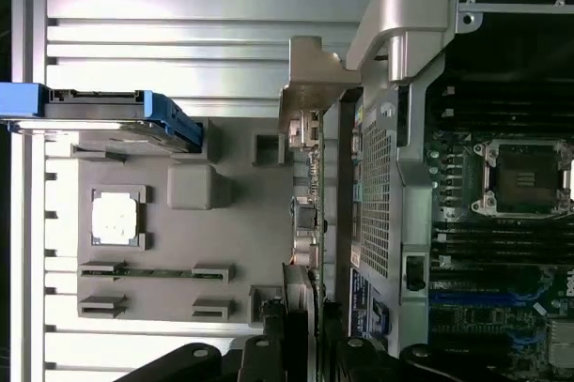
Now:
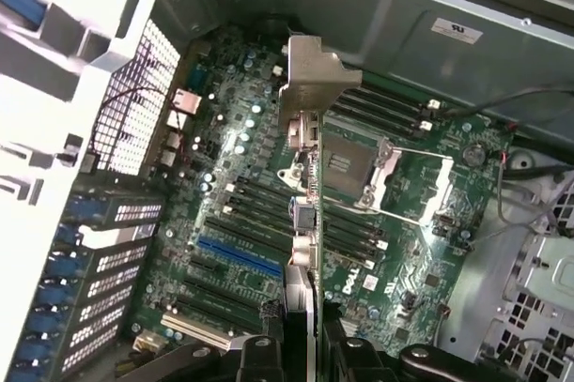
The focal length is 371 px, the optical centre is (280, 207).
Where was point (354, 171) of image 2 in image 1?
[541, 181]
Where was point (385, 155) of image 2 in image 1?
[567, 156]
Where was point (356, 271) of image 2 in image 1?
[573, 272]
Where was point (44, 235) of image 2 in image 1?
hidden
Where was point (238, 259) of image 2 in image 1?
[460, 300]
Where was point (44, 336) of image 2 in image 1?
out of view
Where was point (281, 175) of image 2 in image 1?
[475, 208]
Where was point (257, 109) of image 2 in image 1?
[435, 154]
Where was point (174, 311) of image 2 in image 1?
hidden
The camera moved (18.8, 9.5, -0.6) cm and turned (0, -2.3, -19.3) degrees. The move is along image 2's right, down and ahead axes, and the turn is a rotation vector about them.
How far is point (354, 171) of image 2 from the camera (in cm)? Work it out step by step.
Match in image 1: (541, 181)
Lens distortion: small
With the camera's turn undone = (541, 181) rotated by (0, 2.3, 19.3) degrees = (557, 273)
Parallax in x = 557 − 354 = 203 px
Pixels from centre = 557 − 280 = 277 px
Depth = (focal length × move right − pixels from centre × move ahead) ÷ parallax = (371 × 18.8 − 277 × (-0.6)) ÷ 203 = (6974.8 − (-166.2)) ÷ 203 = 7141 ÷ 203 = 35.2 cm
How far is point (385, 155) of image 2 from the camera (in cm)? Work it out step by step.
Match in image 1: (567, 156)
Lens distortion: small
With the camera's turn undone = (567, 156) rotated by (0, 2.3, 19.3) degrees = (592, 258)
Parallax in x = 592 − 385 = 207 px
Pixels from centre = 592 − 280 = 312 px
Depth = (focal length × move right − pixels from centre × move ahead) ÷ parallax = (371 × 18.8 − 312 × (-0.6)) ÷ 207 = (6974.8 − (-187.2)) ÷ 207 = 7162 ÷ 207 = 34.6 cm
